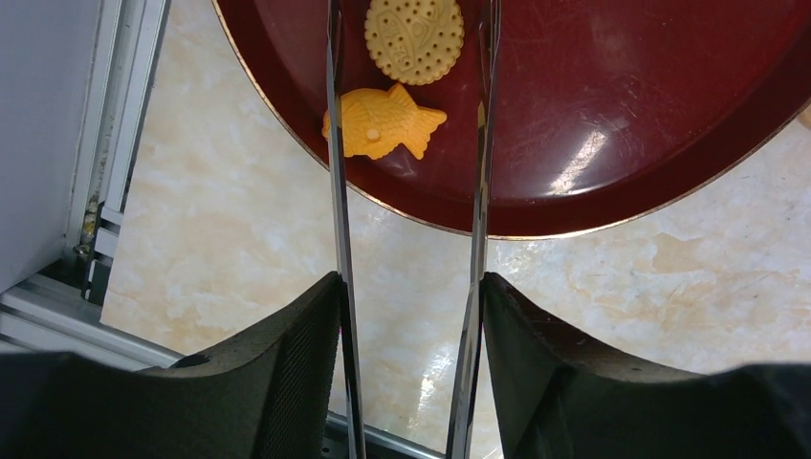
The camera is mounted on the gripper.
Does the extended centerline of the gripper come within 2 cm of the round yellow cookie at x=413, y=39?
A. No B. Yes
A
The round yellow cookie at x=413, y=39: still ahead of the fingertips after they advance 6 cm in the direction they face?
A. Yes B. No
A
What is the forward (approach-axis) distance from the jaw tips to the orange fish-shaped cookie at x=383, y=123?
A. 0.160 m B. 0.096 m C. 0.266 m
B
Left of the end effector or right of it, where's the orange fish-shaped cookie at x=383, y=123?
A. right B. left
B
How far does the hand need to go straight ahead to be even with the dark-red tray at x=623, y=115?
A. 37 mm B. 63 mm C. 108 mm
C
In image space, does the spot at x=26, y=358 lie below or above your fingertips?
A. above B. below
B
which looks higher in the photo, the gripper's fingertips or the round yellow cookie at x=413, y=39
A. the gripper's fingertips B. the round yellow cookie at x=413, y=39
B
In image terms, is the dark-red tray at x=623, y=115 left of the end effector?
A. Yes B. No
B
